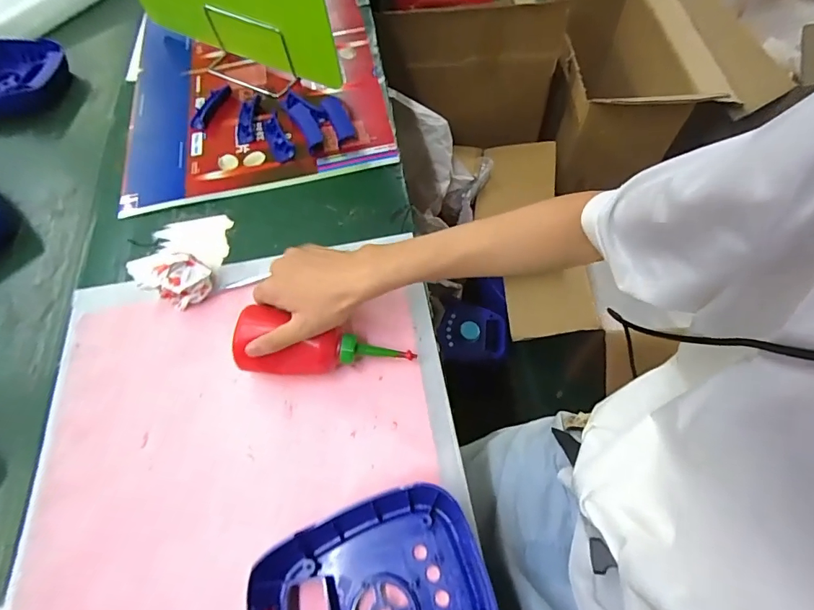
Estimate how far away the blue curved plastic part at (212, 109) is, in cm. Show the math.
Opposite edges: (227, 85), (195, 129)
True size ≈ 8.1 cm
Apparent size = √((227 - 195)² + (129 - 85)²) = 54 px
Focal length ≈ 450 px
Distance = focal length · true size / apparent size = 450 · 8.1 / 54 = 67.5 cm
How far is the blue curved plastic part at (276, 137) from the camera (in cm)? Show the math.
Opposite edges: (266, 118), (289, 161)
True size ≈ 6.7 cm
Apparent size = √((289 - 266)² + (161 - 118)²) = 49 px
Distance = focal length · true size / apparent size = 450 · 6.7 / 49 = 61.5 cm
